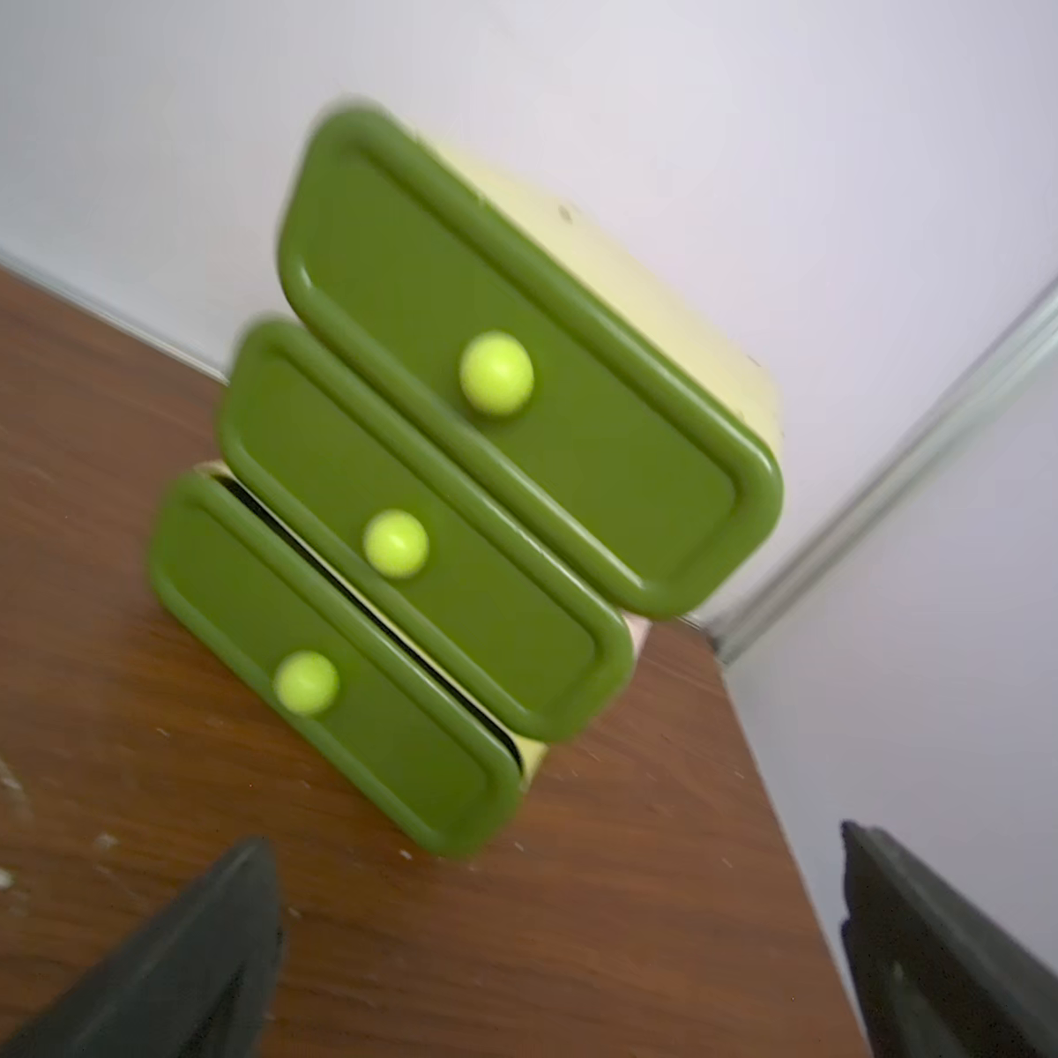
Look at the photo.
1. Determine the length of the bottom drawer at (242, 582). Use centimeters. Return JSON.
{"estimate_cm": 19.8}
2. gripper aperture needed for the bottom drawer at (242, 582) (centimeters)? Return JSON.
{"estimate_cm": 6.0}
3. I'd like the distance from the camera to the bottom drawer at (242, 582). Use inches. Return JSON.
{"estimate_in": 10.2}
